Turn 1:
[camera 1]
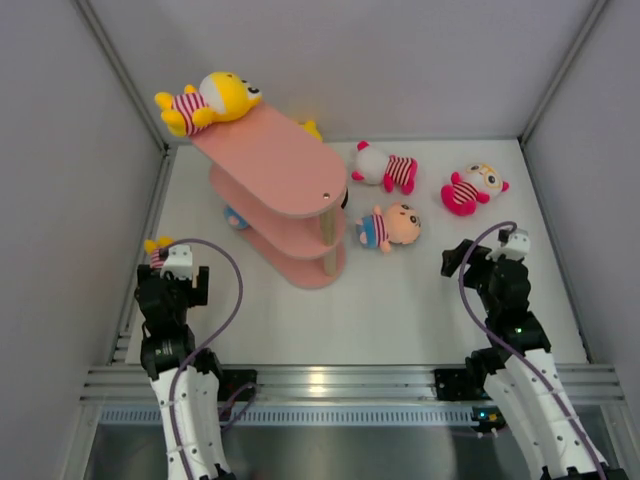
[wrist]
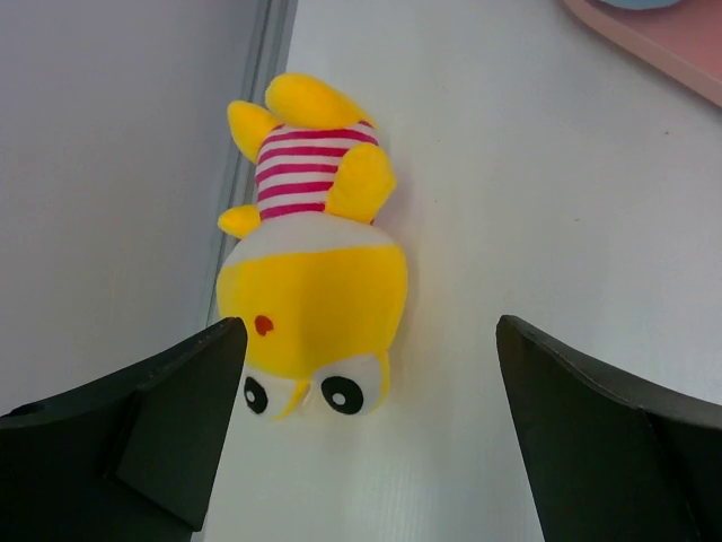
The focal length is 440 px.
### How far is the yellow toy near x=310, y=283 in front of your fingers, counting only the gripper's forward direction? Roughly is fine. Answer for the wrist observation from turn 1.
52 millimeters

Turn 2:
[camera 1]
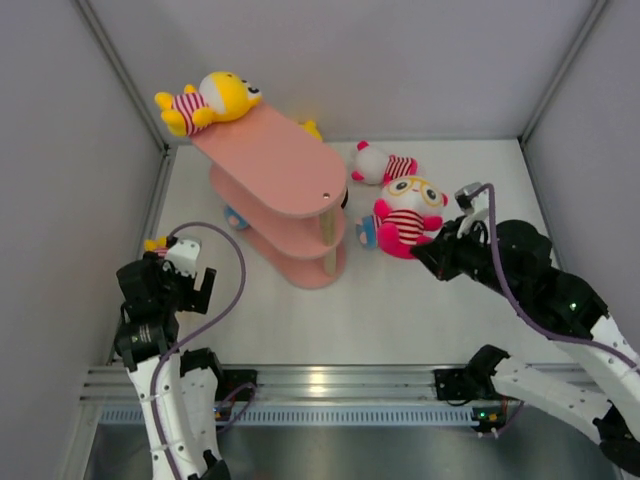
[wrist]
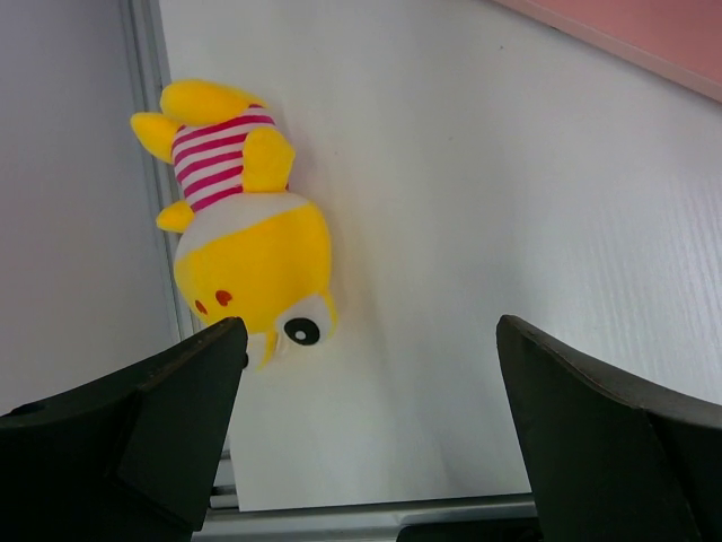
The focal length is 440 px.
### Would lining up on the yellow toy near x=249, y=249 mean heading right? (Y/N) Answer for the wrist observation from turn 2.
N

